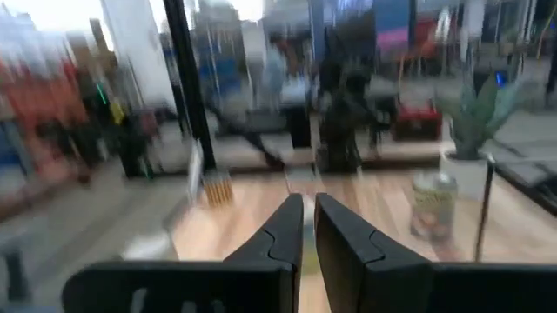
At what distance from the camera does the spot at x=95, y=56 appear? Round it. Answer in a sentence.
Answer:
In this image, the depth of the spot at x=95, y=56 is roughly 109in.
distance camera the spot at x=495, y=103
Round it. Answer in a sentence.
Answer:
As far as I can tell, the spot at x=495, y=103 is 21in from the camera.
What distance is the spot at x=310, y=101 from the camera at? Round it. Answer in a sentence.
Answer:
The camera's distance to the spot at x=310, y=101 comes out to 22in.
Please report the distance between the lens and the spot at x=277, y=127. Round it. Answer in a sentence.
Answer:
The estimated depth of the spot at x=277, y=127 from the camera is 42in.
